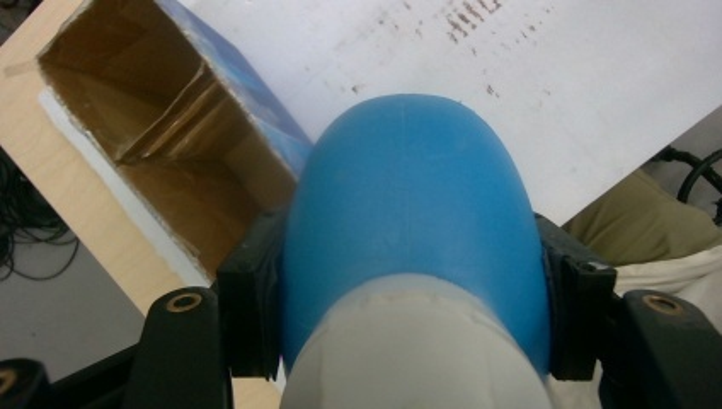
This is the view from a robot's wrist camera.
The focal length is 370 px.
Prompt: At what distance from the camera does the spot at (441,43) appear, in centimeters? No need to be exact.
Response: roughly 40 centimetres

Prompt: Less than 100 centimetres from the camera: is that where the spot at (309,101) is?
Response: yes

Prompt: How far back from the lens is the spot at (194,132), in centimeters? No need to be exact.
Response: roughly 32 centimetres

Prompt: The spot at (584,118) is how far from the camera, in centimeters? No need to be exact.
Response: roughly 39 centimetres

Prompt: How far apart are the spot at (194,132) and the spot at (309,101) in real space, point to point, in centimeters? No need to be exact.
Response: roughly 14 centimetres

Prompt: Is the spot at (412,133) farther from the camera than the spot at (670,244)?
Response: no

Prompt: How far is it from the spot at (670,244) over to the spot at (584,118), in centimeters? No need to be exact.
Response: roughly 24 centimetres

